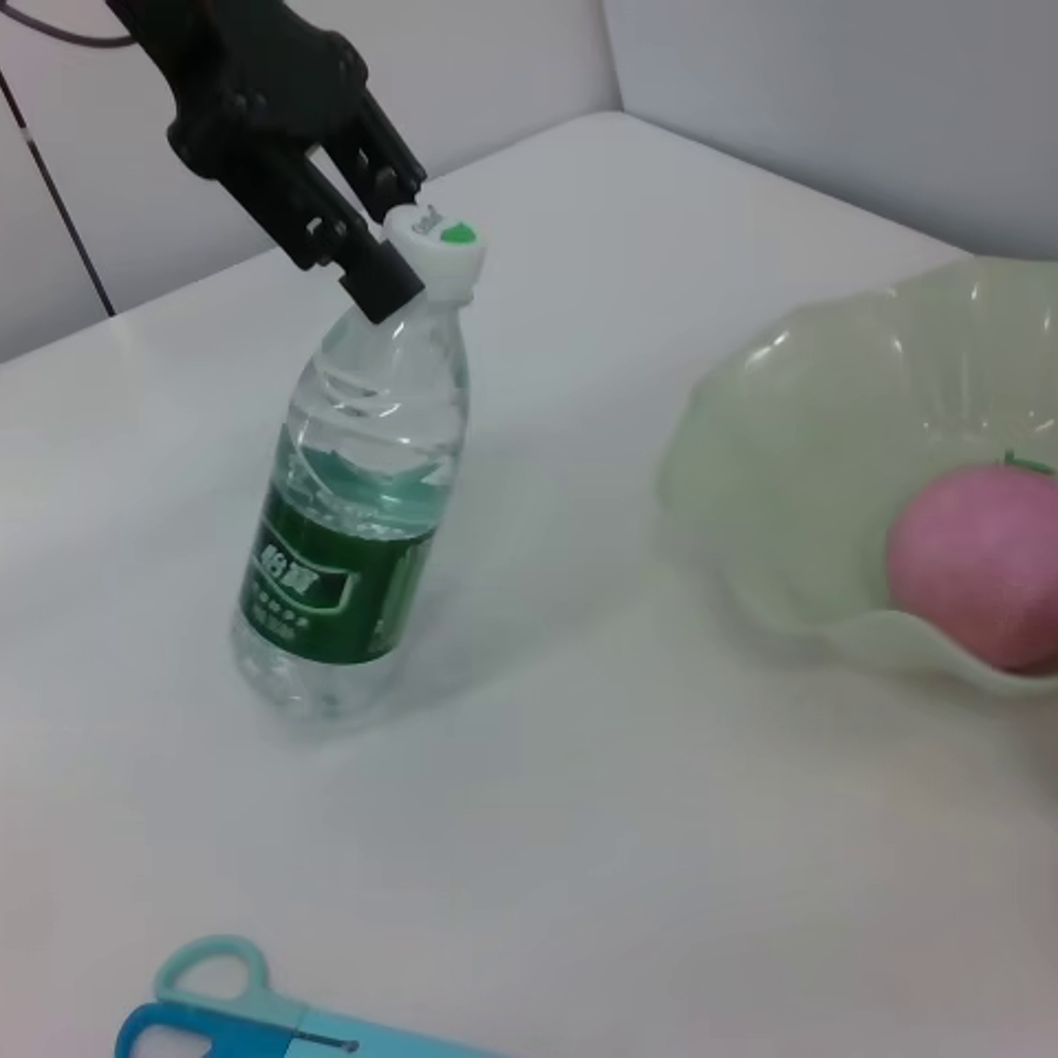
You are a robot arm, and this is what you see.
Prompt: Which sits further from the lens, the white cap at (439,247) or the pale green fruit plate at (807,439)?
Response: The pale green fruit plate.

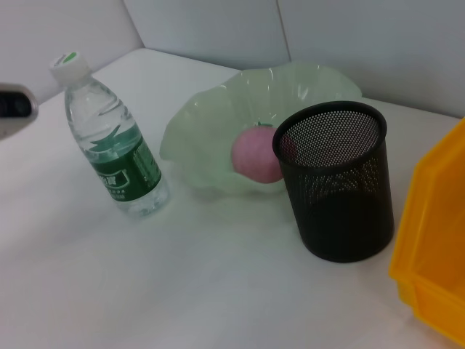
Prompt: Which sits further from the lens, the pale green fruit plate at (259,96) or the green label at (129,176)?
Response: The pale green fruit plate.

